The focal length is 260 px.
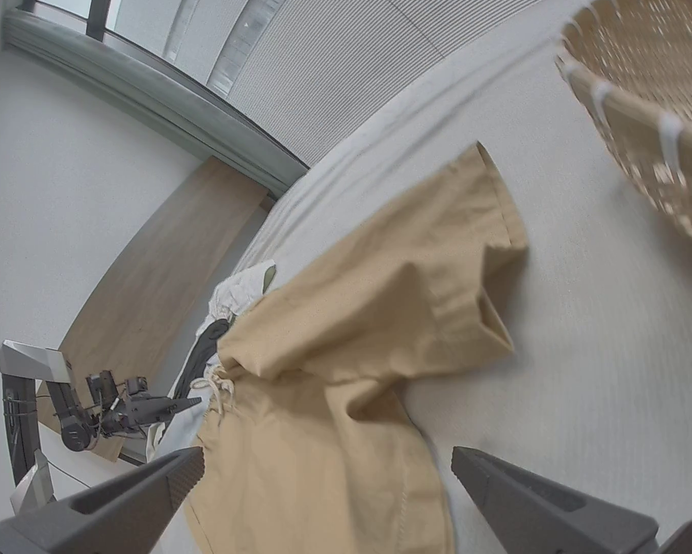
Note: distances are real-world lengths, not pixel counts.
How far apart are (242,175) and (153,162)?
49.3 cm

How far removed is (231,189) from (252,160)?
0.19m

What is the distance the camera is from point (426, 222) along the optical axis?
21.8 centimetres

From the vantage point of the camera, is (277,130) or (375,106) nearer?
(375,106)

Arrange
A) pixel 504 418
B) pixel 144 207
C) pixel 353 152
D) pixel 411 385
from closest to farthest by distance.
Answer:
pixel 504 418 → pixel 411 385 → pixel 353 152 → pixel 144 207

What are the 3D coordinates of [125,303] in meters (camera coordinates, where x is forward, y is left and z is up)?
(0.850, 0.881, -0.076)

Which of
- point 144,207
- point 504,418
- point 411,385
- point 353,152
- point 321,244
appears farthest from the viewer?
point 144,207

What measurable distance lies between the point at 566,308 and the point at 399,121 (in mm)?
583

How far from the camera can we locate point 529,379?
0.10 m

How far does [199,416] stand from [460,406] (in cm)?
49.0

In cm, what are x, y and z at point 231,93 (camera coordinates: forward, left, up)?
(116.5, 55.8, 96.4)

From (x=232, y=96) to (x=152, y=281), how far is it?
1.00 meters

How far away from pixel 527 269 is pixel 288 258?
478 mm

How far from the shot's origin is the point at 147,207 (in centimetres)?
106.8

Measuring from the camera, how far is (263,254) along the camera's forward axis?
2.653 ft

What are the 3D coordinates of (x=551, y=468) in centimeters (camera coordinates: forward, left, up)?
(7.0, -8.2, -6.9)

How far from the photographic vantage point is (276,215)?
115.7 centimetres

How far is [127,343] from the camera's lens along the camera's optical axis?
0.80m

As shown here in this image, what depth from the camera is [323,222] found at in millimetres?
510

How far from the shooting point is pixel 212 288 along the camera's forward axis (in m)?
1.12

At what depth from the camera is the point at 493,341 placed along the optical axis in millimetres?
101

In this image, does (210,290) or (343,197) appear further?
(210,290)
